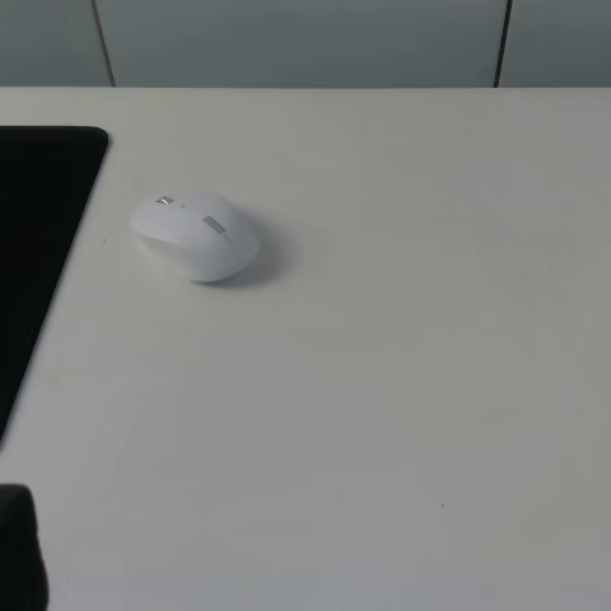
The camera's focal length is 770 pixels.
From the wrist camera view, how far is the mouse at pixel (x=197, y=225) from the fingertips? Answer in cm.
Around 39.8 centimetres.

